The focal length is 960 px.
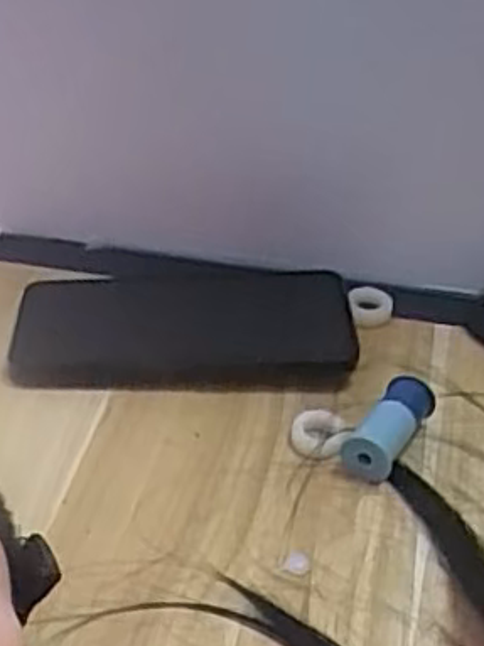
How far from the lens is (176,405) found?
0.431 metres

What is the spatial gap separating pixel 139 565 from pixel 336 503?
8.6 cm

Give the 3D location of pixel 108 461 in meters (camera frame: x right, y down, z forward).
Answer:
(-0.056, 0.058, 0.398)

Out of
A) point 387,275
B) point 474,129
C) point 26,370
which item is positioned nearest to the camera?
point 474,129

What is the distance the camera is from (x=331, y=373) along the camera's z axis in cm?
44.6

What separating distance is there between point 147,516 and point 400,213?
165 millimetres

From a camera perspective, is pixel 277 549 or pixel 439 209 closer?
pixel 277 549

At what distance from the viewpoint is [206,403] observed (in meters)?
0.434

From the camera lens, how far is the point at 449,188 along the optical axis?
0.386m

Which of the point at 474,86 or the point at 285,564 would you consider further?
the point at 285,564

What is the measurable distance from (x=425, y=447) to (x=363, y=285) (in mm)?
111

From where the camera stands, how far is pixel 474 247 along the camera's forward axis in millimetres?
440

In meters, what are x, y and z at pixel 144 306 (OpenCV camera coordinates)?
(-0.049, -0.008, 0.484)

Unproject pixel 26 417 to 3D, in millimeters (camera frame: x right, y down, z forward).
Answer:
(-96, 42, 421)

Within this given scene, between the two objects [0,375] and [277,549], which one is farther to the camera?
[0,375]

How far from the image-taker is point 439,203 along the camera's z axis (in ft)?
1.315

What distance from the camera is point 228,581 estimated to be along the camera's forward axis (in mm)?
350

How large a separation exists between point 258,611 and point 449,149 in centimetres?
17.7

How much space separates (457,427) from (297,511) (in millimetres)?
93

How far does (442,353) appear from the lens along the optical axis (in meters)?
0.472

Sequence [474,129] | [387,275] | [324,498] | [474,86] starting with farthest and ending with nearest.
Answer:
[387,275]
[324,498]
[474,129]
[474,86]

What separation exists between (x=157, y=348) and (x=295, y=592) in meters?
0.153

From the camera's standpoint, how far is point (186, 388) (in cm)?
44.2
